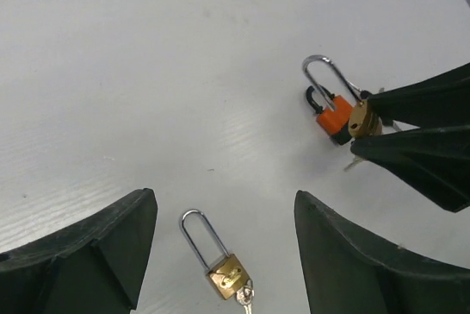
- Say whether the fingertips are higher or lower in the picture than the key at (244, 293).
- higher
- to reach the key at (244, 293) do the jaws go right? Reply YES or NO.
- YES
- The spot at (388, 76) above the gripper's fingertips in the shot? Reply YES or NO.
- YES
